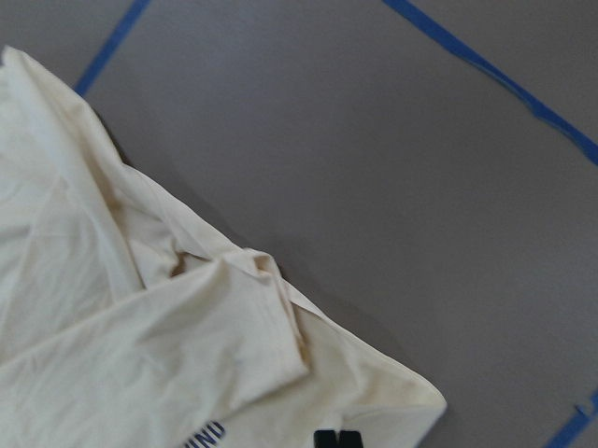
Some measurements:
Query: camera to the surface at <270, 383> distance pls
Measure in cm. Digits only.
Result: 28.8
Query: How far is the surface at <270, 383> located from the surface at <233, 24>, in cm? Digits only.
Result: 24.8
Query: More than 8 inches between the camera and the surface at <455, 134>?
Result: Yes.
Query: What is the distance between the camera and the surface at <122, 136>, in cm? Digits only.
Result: 31.0
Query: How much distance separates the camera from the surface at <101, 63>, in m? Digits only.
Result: 0.314
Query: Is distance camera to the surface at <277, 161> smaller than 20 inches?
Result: Yes.
